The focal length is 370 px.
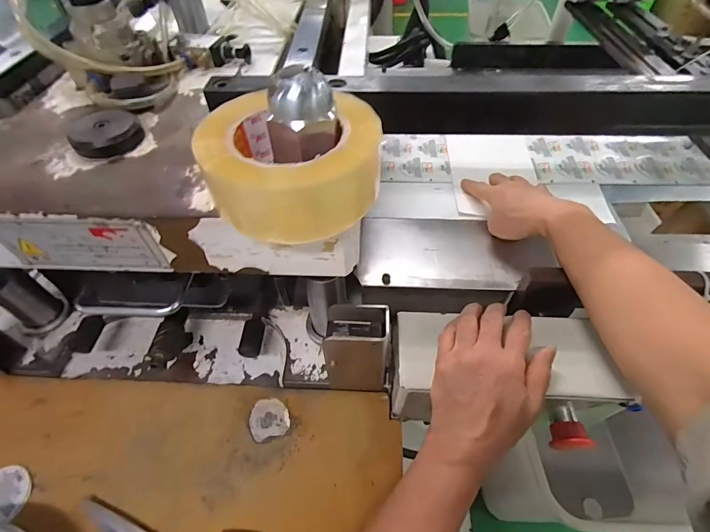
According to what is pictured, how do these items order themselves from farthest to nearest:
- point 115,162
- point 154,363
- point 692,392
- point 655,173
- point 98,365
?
point 655,173, point 98,365, point 154,363, point 115,162, point 692,392

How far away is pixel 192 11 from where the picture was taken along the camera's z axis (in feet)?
1.53

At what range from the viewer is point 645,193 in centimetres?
54.7

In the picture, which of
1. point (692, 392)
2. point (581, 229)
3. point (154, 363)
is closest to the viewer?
point (692, 392)

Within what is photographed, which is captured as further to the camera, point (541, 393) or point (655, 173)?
point (655, 173)

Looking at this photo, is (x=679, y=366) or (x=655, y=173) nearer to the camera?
(x=679, y=366)

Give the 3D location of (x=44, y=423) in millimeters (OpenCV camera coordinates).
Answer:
(-341, 173, 402)

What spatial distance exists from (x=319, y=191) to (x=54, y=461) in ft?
1.35

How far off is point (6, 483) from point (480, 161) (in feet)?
2.31

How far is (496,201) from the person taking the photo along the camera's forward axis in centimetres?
43.0

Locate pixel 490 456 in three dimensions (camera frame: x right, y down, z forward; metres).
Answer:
(0.107, 0.151, 0.288)

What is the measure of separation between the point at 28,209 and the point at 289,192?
0.21 meters

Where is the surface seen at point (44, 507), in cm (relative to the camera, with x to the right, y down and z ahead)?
(-30.8, 24.0, 36.2)

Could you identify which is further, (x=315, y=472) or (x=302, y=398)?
(x=302, y=398)

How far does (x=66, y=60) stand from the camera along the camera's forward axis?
15.22 inches

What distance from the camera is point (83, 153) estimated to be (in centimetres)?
31.5

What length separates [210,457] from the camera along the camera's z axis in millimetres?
392

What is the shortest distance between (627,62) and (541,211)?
1.119 feet

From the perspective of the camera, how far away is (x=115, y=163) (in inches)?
11.96

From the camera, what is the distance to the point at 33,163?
31.3 cm

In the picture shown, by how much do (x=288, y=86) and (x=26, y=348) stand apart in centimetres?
48.1

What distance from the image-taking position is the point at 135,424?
0.41 m

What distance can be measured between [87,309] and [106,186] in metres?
0.15
